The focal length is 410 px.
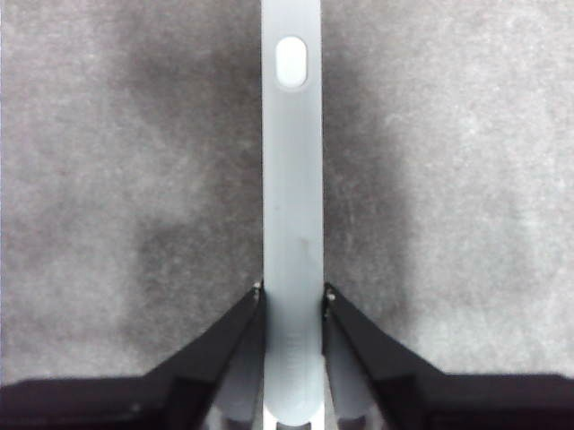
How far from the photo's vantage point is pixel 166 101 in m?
0.141

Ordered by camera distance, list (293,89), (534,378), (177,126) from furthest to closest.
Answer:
(177,126) → (293,89) → (534,378)

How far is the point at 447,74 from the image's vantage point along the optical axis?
0.155 metres

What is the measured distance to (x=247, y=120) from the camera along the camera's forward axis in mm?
143

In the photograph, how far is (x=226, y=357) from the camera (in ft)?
0.282

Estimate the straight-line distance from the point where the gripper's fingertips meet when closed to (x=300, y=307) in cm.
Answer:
1.6

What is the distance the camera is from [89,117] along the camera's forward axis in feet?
0.450

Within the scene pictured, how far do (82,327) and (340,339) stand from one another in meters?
0.083

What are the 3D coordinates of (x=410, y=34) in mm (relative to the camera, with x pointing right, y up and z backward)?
(44, 69, -155)

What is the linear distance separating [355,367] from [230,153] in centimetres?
8.4

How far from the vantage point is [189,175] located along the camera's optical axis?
5.46 inches

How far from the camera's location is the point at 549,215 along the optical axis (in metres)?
0.153

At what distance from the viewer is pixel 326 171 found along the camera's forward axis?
14.4 cm

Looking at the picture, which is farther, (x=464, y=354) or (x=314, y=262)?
(x=464, y=354)

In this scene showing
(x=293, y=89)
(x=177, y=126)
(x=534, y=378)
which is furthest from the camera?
(x=177, y=126)

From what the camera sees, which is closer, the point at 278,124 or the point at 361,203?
the point at 278,124

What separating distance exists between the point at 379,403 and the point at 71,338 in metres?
0.101

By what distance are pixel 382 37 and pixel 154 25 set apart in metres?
0.083

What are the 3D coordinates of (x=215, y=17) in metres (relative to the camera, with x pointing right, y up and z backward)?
(-0.028, 0.071, -0.147)

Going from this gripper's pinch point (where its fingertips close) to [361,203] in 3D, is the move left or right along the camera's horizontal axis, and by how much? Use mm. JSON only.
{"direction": "right", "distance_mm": 24}

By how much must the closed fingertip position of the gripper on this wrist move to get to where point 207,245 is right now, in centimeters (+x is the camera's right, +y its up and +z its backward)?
(-2.9, 1.7, -0.4)

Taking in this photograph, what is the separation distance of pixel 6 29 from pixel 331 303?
14.1 centimetres

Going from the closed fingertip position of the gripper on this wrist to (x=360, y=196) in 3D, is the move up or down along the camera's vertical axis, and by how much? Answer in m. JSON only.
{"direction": "up", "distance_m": 0.034}

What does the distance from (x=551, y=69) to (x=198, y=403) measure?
17.3cm

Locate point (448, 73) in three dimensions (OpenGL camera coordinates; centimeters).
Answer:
(5.9, 5.4, -15.5)

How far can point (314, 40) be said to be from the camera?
0.117 meters

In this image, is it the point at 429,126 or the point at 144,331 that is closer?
the point at 144,331
